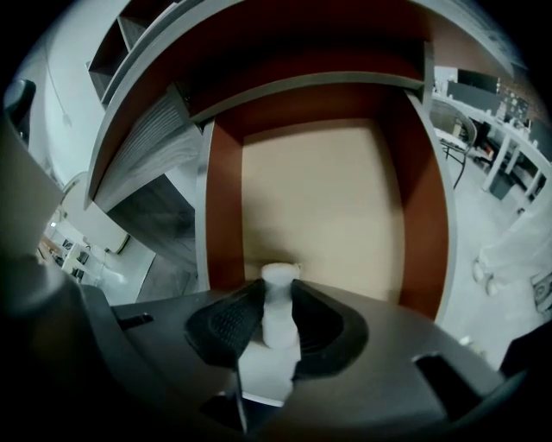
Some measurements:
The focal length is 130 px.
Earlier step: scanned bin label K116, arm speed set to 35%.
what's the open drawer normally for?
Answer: storing small items
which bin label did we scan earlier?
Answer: The bin label scanned was K116.
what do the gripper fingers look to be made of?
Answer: They look like black plastic or rubber.
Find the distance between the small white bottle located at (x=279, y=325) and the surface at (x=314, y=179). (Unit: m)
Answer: 0.152
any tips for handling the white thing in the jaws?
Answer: Keep it upright with a gentle, steady grip, and lower it slowly before opening the jaws.
